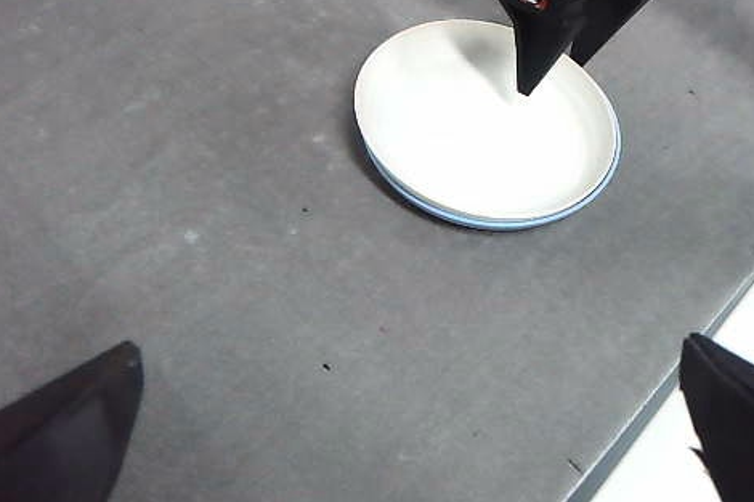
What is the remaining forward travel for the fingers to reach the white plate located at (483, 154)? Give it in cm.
42.1 centimeters or so.

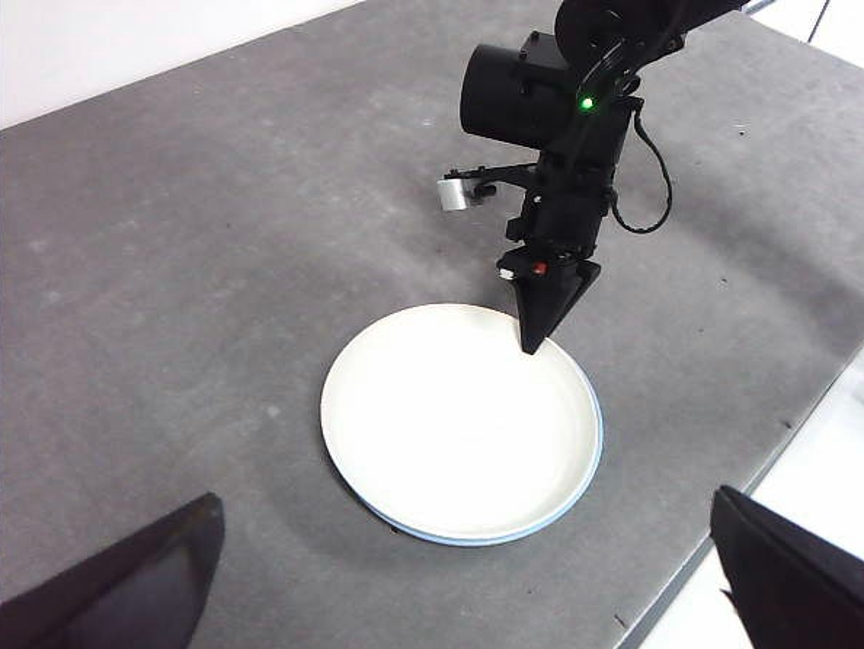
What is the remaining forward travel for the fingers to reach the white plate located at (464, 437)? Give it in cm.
32.8 centimeters or so.

